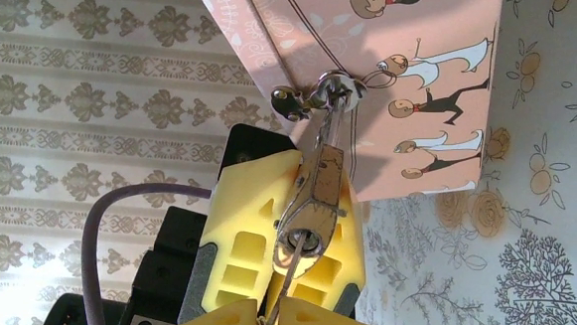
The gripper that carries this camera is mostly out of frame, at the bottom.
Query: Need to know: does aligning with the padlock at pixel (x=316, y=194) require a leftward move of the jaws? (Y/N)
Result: N
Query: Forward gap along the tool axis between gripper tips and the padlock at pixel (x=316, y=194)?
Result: I'd say 1.2 cm.
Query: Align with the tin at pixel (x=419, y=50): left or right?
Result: Looks like right.
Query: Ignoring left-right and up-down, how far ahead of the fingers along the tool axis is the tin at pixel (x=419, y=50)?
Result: It's 6.6 cm.
